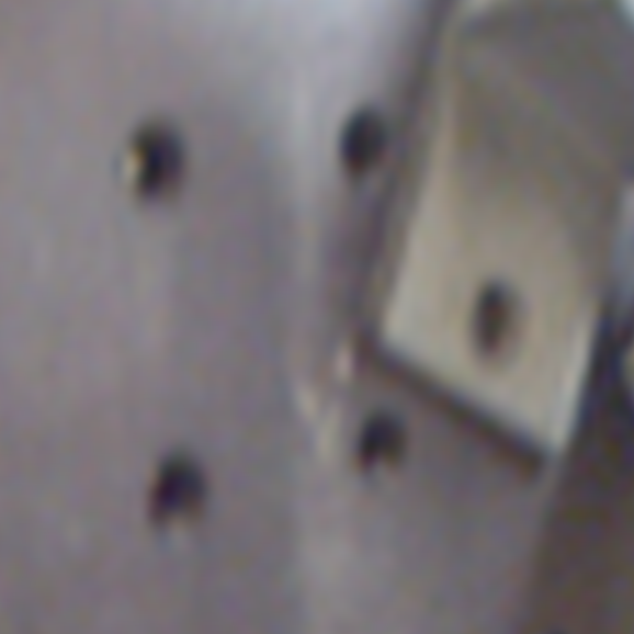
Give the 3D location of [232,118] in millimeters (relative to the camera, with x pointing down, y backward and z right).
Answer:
(-15, -119, -9)

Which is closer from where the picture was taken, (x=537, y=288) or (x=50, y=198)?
(x=50, y=198)

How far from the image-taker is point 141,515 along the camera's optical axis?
0.378 ft

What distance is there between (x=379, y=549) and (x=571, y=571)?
0.096 feet

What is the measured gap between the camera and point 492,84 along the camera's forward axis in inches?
5.20

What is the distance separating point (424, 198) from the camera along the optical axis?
0.128 m

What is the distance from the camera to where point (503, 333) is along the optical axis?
13.8cm

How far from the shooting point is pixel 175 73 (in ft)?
0.381

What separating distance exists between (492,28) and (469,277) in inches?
0.82

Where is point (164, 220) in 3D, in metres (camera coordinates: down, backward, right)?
(-0.007, -0.116, -0.015)

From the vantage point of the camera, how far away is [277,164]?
122 mm

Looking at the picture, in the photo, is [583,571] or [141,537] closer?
[141,537]

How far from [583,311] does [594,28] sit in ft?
0.106

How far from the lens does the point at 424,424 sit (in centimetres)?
13.3

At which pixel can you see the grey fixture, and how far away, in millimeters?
[549, 130], 137 millimeters

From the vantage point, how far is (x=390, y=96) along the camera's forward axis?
12.9 centimetres

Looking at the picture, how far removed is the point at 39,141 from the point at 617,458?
79mm
